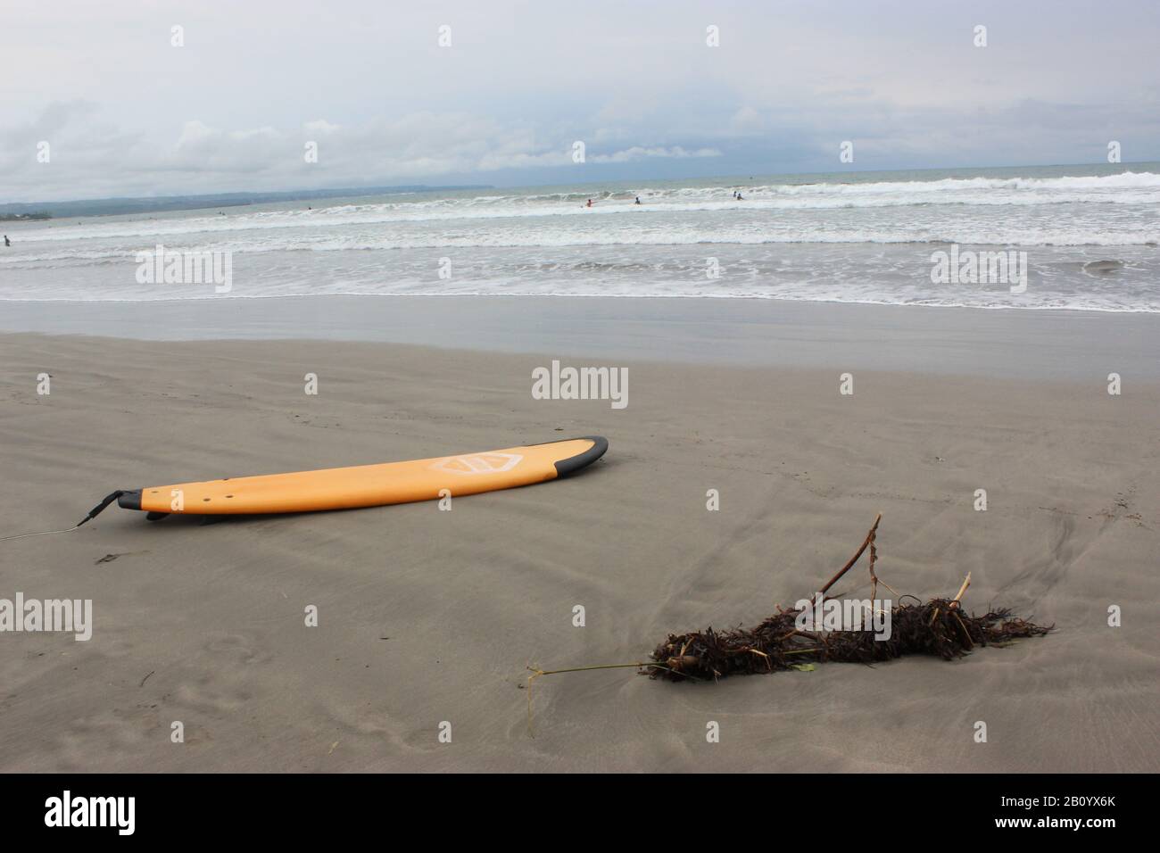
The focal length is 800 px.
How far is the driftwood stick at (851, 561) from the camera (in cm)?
266.9
